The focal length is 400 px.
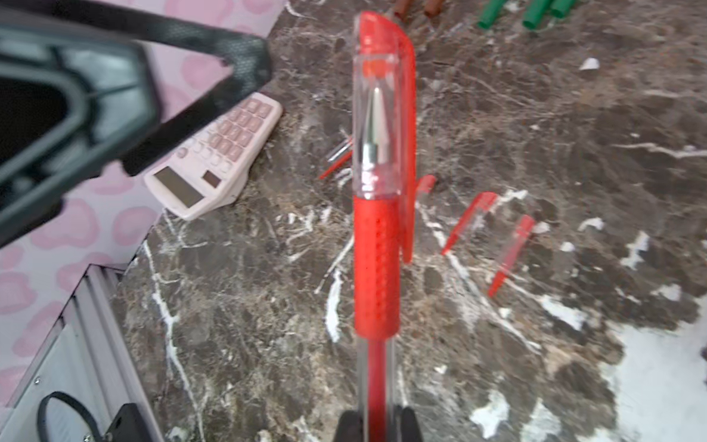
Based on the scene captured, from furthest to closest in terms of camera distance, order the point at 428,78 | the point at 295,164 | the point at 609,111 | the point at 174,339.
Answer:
1. the point at 174,339
2. the point at 295,164
3. the point at 428,78
4. the point at 609,111

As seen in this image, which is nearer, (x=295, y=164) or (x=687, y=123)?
(x=687, y=123)

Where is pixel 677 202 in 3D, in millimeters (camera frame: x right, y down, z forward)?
(174, -10, 207)

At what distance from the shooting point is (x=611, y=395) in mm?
208

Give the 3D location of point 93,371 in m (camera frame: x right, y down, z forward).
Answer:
(-0.290, 0.154, 0.486)

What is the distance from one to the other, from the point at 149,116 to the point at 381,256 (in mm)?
53

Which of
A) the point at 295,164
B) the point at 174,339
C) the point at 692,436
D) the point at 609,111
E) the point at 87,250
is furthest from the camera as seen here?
the point at 87,250

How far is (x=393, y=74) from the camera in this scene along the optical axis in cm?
8.3

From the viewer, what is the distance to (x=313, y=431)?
0.303 m

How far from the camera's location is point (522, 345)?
0.776 feet

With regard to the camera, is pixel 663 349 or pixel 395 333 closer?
pixel 395 333

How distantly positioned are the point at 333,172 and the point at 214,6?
31.6cm

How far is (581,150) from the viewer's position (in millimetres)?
241

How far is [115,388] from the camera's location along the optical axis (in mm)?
452

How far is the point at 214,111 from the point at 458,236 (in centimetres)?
18.0

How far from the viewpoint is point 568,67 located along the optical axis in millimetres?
257

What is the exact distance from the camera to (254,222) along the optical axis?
40.0cm

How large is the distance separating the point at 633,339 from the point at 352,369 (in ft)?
0.573

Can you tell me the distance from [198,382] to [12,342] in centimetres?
33.6

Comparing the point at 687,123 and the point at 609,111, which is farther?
the point at 609,111

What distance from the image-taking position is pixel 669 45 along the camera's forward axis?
0.225m

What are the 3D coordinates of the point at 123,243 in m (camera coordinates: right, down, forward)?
(-0.318, 0.025, 0.581)

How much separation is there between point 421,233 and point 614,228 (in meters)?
0.120
